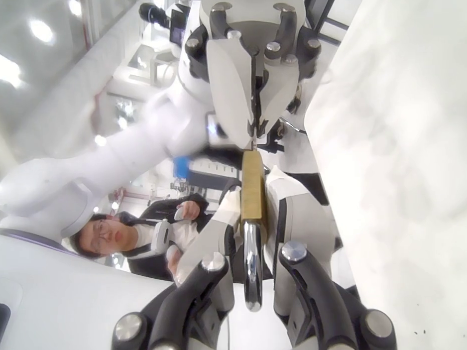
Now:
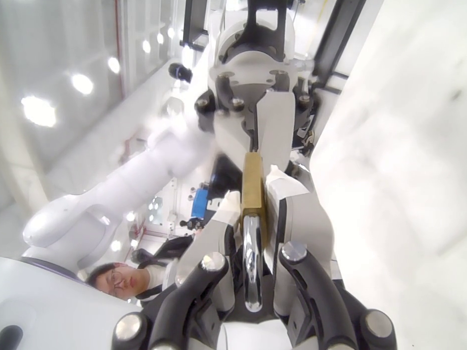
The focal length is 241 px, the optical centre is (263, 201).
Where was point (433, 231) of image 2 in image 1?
[446, 193]
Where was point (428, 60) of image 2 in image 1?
[450, 3]
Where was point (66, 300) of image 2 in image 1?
[55, 272]
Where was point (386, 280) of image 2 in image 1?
[389, 241]
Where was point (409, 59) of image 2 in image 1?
[428, 1]
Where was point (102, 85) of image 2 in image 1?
[64, 32]
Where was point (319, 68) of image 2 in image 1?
[311, 12]
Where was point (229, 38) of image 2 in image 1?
out of view
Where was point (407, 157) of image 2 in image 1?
[420, 113]
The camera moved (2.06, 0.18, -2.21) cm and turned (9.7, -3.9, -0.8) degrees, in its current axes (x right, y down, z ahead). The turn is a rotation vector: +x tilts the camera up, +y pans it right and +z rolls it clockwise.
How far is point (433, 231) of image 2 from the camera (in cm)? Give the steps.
Same point in image 1: (446, 193)
Lens distortion: too large to triangulate
Estimated depth ≈ 22.2 cm
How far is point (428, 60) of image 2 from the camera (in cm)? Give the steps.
Same point in image 1: (450, 3)
Lens distortion: too large to triangulate
Estimated depth ≈ 26.5 cm
